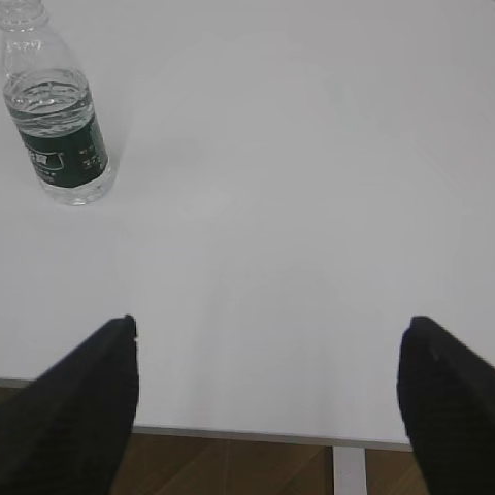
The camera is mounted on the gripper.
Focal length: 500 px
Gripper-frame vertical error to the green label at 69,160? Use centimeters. 4.2 centimeters down
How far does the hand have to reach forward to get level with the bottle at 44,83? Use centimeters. about 26.9 centimeters
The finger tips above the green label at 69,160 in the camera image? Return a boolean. false
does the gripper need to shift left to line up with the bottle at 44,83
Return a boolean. true
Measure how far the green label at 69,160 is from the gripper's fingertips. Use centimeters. about 32.3 centimeters
